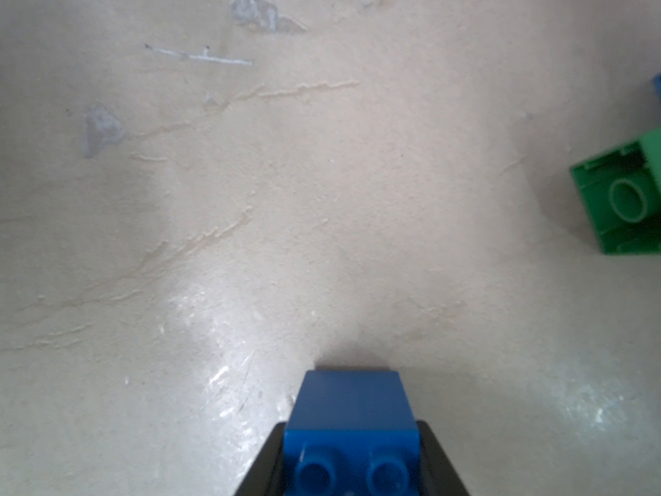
How far away does the surface at column 560, row 213 sit from the point where this was shot?
[A] 7 centimetres [B] 12 centimetres [C] 4 centimetres [D] 2 centimetres
Answer: [B] 12 centimetres
How far away does the surface at column 649, row 273 sit from the point where this was shot?
[A] 7 centimetres [B] 11 centimetres [C] 3 centimetres [D] 5 centimetres
Answer: [B] 11 centimetres
Between the dark blue lego brick at column 351, row 457 and the surface at column 14, row 449, what's closest to the camera?
[A] the surface at column 14, row 449 [B] the dark blue lego brick at column 351, row 457
Answer: [B] the dark blue lego brick at column 351, row 457
Give the depth of the surface at column 498, row 163 relative to the camera.
[A] 3 centimetres [B] 1 centimetre [C] 12 centimetres [D] 6 centimetres
Answer: [C] 12 centimetres
What's the depth to the surface at column 157, row 466?
[A] 8 centimetres [B] 13 centimetres [C] 5 centimetres
Answer: [B] 13 centimetres
Range to the surface at column 231, row 222?
[A] 24 centimetres [B] 13 centimetres [C] 7 centimetres
Answer: [B] 13 centimetres
does the surface at column 75, row 309 sit further than 20 centimetres away from the lens
[A] No [B] Yes
Answer: [A] No
